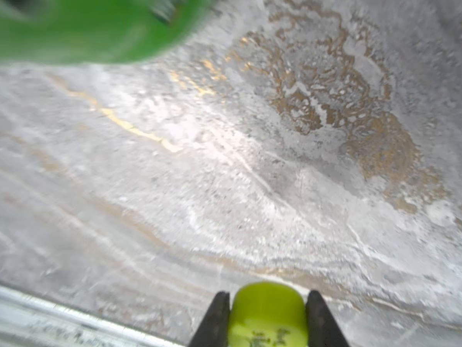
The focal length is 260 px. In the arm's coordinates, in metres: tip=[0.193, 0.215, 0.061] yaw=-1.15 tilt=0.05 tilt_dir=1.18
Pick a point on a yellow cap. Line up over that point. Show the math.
Yellow cap: at (268, 324)
Spot straight below the gripper: (271, 307)
Offset right in the image: about -0.001 m
Offset up in the image: about 0.008 m (as if seen from straight overhead; perspective puts the point's pixel below the landing spot)
Image right, in the arm's axes = (cos(yaw), sin(yaw)) = (cos(-1.15), sin(-1.15)) = (0.408, -0.913)
Image up, in the arm's axes = (-sin(yaw), cos(yaw)) = (0.913, 0.408)
Move = offset right * image right + offset up * image up = -0.001 * (0.408, -0.913) + 0.008 * (0.913, 0.408) = (0.007, 0.004) m
Target = tip + move = (0.193, 0.215) + (0.007, 0.004) = (0.200, 0.219) m
Length of the move = sqrt(0.007^2 + 0.004^2) = 0.008 m
Lined up before moving (within 0.02 m)? 0.008 < 0.02, so yes
